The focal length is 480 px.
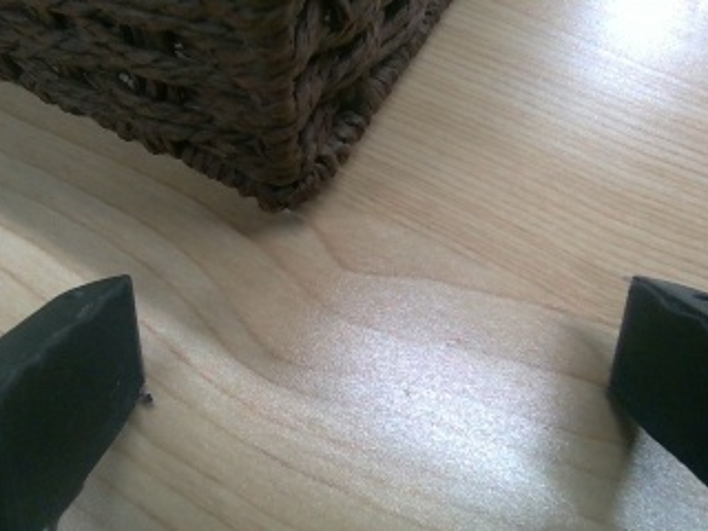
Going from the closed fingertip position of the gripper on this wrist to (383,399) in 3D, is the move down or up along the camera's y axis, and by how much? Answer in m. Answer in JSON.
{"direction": "down", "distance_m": 0.020}

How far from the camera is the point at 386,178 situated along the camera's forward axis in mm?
119

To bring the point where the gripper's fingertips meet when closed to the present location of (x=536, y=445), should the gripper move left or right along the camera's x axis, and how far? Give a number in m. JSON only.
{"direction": "right", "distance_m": 0.030}

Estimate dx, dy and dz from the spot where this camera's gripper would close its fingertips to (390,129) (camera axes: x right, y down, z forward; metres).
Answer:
(0.005, -0.042, 0.013)

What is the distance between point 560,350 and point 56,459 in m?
0.091

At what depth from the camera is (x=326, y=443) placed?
0.298ft

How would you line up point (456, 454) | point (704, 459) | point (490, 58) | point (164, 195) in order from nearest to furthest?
1. point (704, 459)
2. point (456, 454)
3. point (164, 195)
4. point (490, 58)

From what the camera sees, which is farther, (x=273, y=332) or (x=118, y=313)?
(x=273, y=332)

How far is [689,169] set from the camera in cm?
12.2

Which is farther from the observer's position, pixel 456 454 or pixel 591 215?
pixel 591 215

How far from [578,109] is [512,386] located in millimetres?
79

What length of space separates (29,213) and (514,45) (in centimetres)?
13.7

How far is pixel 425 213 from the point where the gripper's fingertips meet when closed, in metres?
0.023

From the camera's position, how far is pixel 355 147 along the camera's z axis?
12.2 centimetres

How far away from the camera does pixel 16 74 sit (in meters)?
0.120

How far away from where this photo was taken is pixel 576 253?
0.110 metres

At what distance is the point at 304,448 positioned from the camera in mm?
90

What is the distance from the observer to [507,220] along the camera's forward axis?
11.4 centimetres

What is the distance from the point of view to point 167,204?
113 mm

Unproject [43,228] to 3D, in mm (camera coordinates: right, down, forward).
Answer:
(-73, -9, 109)

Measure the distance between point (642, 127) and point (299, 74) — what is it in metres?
0.095

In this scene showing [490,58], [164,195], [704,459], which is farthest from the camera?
[490,58]

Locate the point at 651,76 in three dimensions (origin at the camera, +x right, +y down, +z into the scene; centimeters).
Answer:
(8.2, -5.2, 13.6)

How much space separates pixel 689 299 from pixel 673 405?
1.6 centimetres

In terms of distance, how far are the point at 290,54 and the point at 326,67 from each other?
0.019 metres

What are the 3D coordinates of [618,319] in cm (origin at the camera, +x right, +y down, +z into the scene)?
(5.6, 1.1, 10.4)

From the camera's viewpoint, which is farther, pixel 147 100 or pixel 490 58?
pixel 490 58
